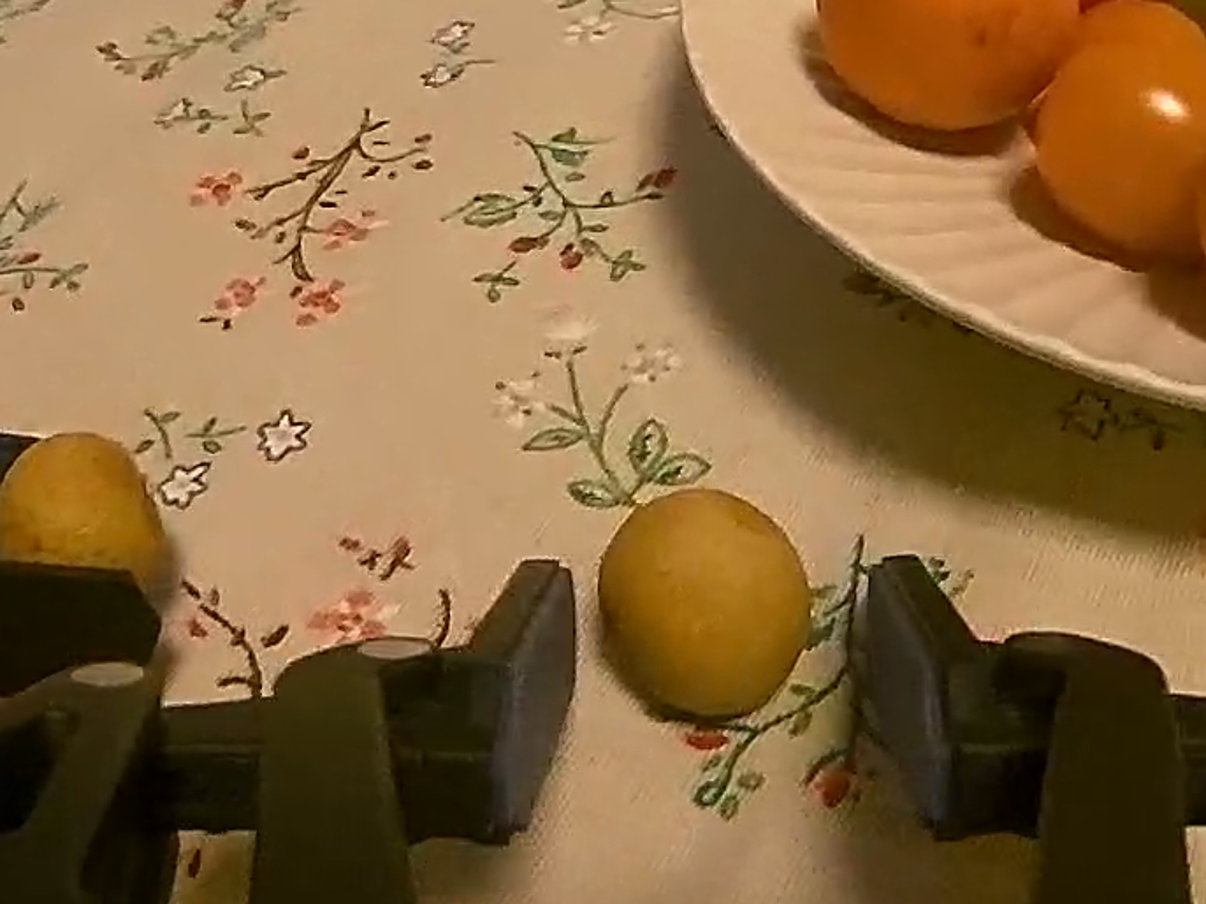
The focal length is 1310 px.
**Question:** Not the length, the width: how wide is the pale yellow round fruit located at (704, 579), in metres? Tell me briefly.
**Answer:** Measured across, the pale yellow round fruit located at (704, 579) comes to 0.021 metres.

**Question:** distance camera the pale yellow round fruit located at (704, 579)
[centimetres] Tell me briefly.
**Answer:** The pale yellow round fruit located at (704, 579) appears at a camera distance of 12.7 centimetres.

